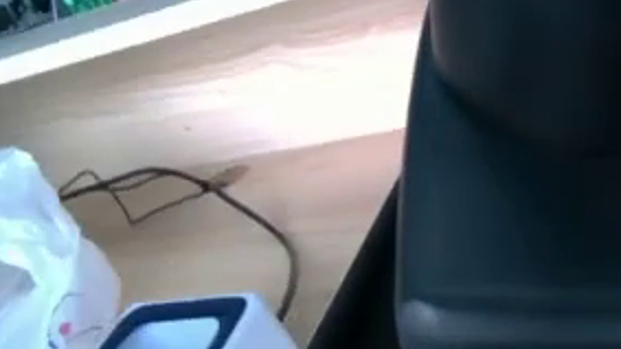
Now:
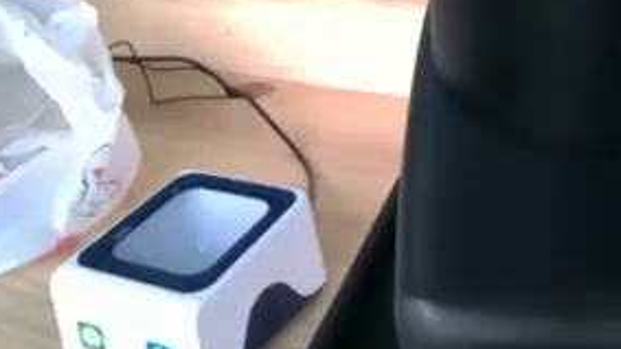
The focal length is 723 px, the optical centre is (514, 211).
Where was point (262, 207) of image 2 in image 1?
[213, 325]
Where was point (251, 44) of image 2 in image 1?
[212, 131]
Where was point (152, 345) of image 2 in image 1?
out of view
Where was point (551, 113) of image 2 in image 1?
on the gripper
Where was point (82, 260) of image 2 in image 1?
out of view
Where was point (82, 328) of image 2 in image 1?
out of view
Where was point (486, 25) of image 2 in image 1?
on the gripper
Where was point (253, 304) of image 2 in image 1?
out of view
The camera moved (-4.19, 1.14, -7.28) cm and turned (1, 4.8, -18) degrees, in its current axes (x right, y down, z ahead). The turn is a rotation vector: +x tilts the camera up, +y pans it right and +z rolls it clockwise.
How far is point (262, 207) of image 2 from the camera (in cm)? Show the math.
In image 1: (213, 325)
Lens distortion: small
Corrected for the turn = (213, 325) rotated by (-1, -4.8, 18) degrees = (116, 230)
Shift in x = 116 − 262 = -146 px
Pixels from centre = 116 − 514 = -398 px
Depth = (focal length × move right − pixels from centre × move ahead) / shift = (723 × (-4.19) − (-398) × (-7.28)) / (-146) = (-3029.37 − 2897.44) / (-146) = -5926.81 / (-146) = 40.6 cm
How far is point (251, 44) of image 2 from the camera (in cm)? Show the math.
In image 1: (212, 131)
Lens distortion: small
Corrected for the turn = (212, 131) rotated by (-1, -4.8, 18) degrees = (180, 39)
Shift in x = 180 − 251 = -71 px
Pixels from centre = 180 − 514 = -334 px
Depth = (focal length × move right − pixels from centre × move ahead) / shift = (723 × (-4.19) − (-334) × (-7.28)) / (-71) = (-3029.37 − 2431.52) / (-71) = -5460.89 / (-71) = 76.9 cm
